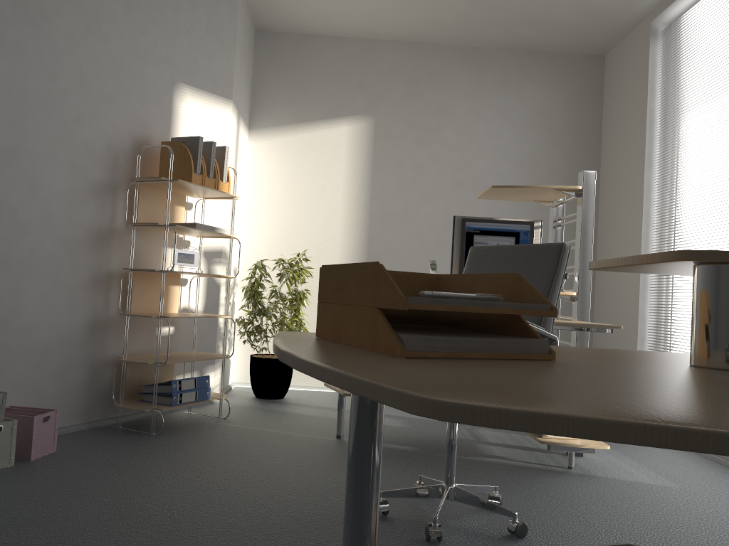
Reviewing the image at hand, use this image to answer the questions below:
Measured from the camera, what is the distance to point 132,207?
3.67 metres

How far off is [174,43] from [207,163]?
2.75 feet

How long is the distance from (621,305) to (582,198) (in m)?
1.70

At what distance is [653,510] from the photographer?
2561 mm

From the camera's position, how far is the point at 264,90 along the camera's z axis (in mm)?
5309

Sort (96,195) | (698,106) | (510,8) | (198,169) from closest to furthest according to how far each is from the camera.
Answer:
(96,195) < (198,169) < (698,106) < (510,8)

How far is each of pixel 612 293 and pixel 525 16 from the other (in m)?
2.25

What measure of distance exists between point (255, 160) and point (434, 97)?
5.26ft

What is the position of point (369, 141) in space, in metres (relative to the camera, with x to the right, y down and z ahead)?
(0.05, -1.11, 5.33)

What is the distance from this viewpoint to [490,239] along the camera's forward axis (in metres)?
3.70

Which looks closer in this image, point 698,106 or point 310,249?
point 698,106

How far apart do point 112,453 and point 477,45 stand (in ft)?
14.0

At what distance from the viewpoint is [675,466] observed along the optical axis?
10.9 feet

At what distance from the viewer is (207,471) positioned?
2.75 m

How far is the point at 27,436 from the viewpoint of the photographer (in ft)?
9.06

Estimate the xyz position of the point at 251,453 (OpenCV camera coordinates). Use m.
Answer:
(-0.55, 0.89, 3.09)

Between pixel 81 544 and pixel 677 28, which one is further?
pixel 677 28

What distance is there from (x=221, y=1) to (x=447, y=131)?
208cm

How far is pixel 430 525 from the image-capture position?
2.10 m

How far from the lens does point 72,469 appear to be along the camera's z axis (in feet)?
8.74

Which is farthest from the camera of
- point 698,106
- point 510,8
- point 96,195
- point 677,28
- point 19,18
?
point 510,8

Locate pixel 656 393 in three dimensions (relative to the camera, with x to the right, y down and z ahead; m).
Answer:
(0.25, 0.10, 0.55)
